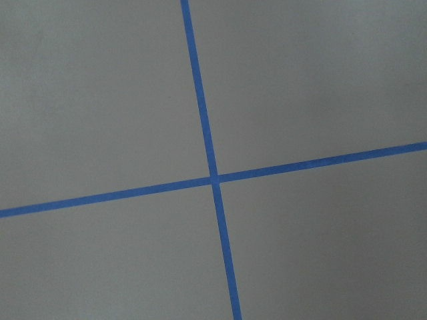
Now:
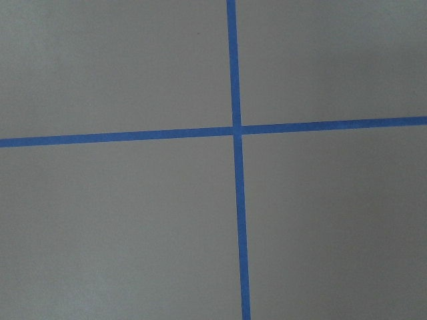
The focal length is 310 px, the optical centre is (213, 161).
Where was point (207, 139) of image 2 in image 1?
[188, 191]
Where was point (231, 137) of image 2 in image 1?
[210, 186]
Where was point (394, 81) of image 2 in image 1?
[352, 119]
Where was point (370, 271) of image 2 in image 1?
[357, 300]
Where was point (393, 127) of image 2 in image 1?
[358, 161]
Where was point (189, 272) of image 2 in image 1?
out of view
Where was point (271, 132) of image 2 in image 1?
[245, 178]
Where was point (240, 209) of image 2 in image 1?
[226, 254]
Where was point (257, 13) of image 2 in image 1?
[220, 73]
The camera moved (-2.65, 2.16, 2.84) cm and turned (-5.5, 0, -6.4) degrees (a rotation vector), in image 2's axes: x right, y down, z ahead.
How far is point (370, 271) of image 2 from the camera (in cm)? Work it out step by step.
Same point in image 1: (357, 300)
Lens distortion: small
Corrected for the turn = (357, 300) rotated by (5.5, 0, 6.4) degrees = (337, 280)
Disparity in x = 337 - 370 = -33 px
Pixels from centre = 337 - 213 = 124 px
Depth = (focal length * move right - pixels from centre * move ahead) / disparity = (310 * (-2.65) - 124 * 2.84) / (-33) = (-821.5 - 352.16) / (-33) = -1173.66 / (-33) = 35.6 cm
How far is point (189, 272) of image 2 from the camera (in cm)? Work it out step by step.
Same point in image 1: out of view, so can't triangulate
Estimated depth ~ 36.3 cm
